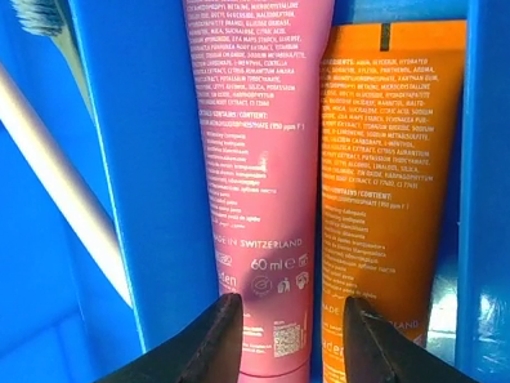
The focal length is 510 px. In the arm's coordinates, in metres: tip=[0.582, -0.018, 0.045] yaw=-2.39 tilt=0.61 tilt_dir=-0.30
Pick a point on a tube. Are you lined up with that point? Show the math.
Tube: at (390, 78)
Where the gripper would land if it went straight down: (299, 294)
Offset right in the image ~ 0.023 m
Offset up in the image ~ 0.062 m
Image right, in the arm's axes = (cos(yaw), sin(yaw)) = (cos(-2.39), sin(-2.39)) = (-0.731, -0.683)
Image up, in the arm's axes = (-sin(yaw), cos(yaw)) = (0.683, -0.731)
Move = offset right * image right + offset up * image up = 0.023 * (-0.731, -0.683) + 0.062 * (0.683, -0.731) = (0.026, -0.061) m
Target = tip + move = (0.582, -0.018) + (0.026, -0.061) = (0.608, -0.079) m
Length of the move = sqrt(0.026**2 + (-0.061)**2) = 0.066 m
Lined up (within 0.02 m)? 0.066 >= 0.02, so no
